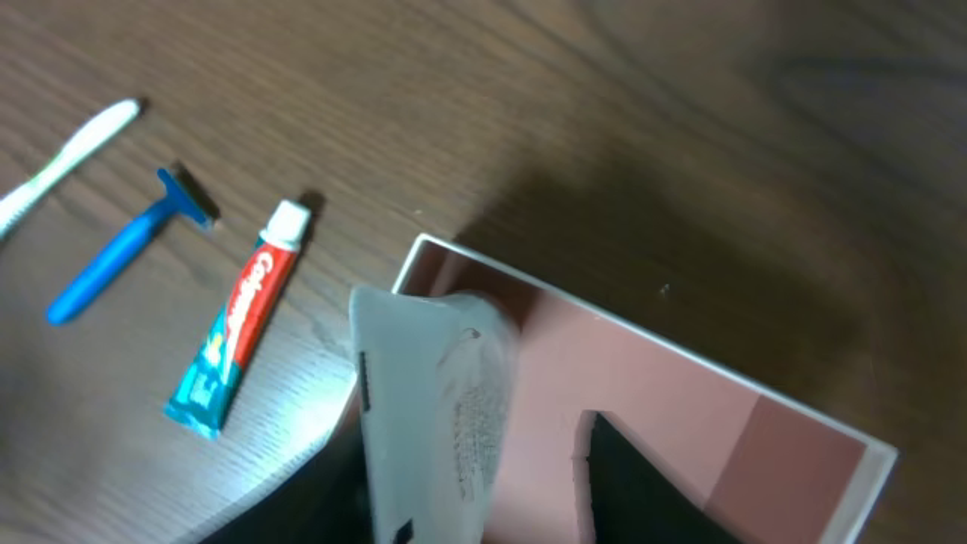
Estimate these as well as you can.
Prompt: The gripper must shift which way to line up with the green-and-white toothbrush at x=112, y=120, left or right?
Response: left

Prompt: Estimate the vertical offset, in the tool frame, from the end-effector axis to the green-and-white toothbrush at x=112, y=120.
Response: 1.3 in up

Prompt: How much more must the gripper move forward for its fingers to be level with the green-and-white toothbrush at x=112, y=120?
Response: 8.4 in

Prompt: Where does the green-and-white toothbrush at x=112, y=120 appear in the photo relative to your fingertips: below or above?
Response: above

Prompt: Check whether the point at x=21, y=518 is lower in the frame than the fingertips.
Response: yes

